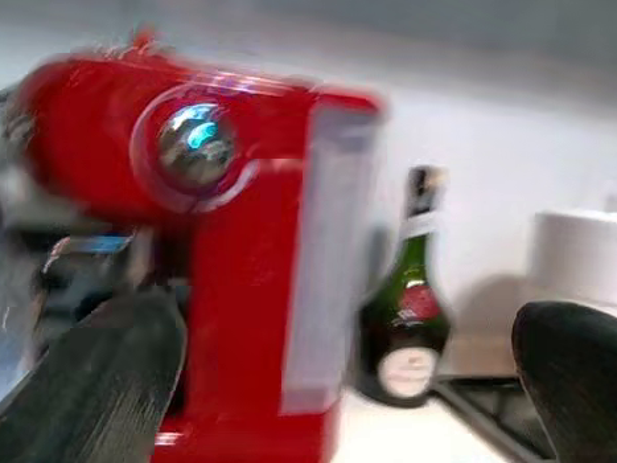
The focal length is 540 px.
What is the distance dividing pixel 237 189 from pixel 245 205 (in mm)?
12

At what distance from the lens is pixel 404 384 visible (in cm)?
52.6

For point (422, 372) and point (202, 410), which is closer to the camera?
point (202, 410)

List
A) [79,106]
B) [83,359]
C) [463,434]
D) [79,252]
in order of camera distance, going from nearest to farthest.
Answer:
[83,359]
[79,106]
[79,252]
[463,434]

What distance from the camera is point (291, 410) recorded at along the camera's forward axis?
1.276 feet

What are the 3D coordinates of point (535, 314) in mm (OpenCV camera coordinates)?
(40, 15, 94)

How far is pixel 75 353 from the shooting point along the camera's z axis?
2.71 inches

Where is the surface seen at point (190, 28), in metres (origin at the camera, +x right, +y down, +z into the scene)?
(-0.117, -0.200, 0.544)

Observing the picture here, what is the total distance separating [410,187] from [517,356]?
45.4 cm

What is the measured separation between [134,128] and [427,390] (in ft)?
1.26

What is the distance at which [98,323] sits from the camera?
78 mm

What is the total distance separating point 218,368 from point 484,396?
32.3cm

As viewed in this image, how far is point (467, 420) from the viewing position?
52.2cm

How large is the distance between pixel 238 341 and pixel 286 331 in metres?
0.03

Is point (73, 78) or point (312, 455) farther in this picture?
point (312, 455)

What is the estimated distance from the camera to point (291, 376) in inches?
15.17

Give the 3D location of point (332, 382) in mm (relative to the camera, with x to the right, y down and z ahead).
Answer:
(18, 118, 409)

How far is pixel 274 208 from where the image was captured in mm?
364

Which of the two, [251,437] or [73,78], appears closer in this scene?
[73,78]

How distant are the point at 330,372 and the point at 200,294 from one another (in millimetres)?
121

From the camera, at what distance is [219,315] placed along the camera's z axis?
0.36 meters

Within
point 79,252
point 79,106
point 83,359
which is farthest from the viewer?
point 79,252

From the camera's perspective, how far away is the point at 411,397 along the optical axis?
1.746 ft
